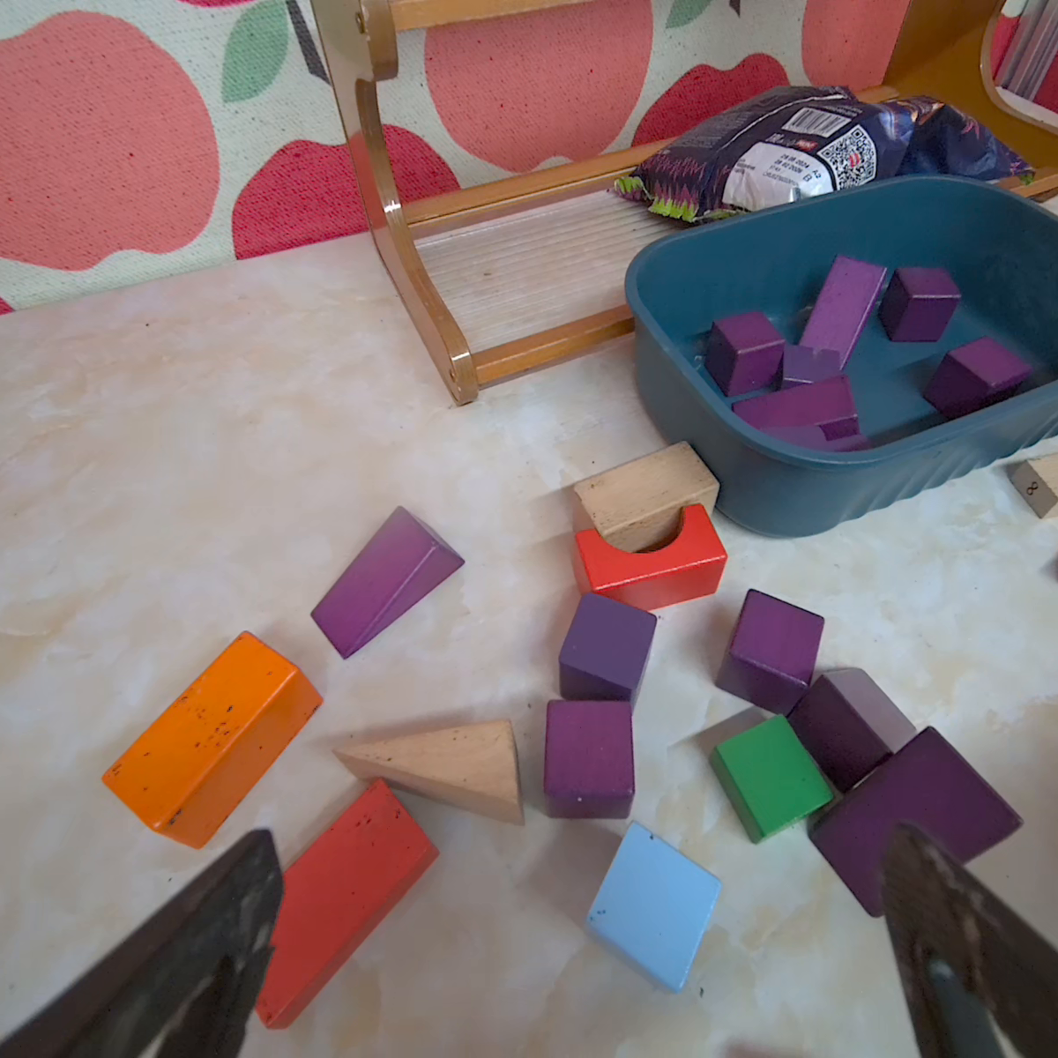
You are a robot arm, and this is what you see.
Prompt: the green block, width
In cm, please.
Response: 3.2 centimetres

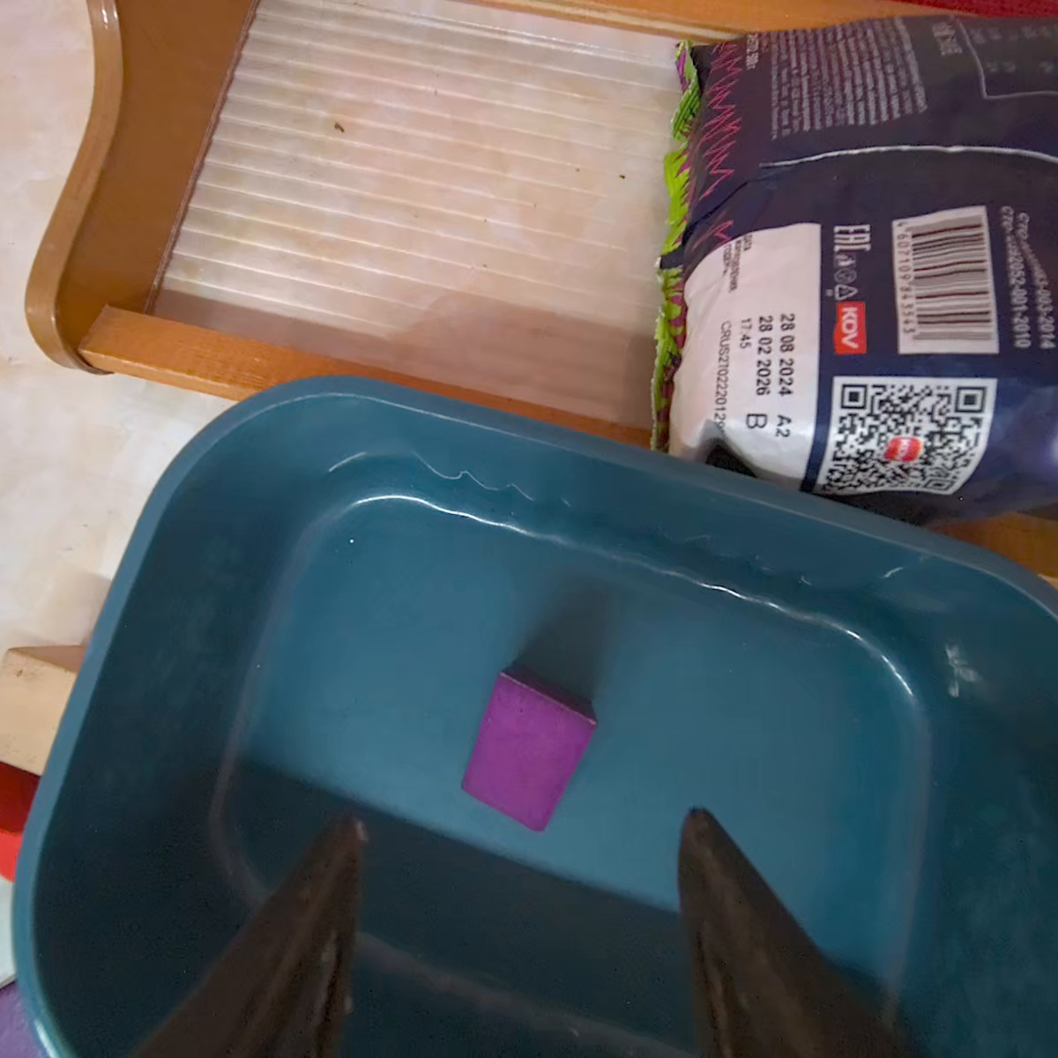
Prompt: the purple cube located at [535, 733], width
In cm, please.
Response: 2.8 centimetres

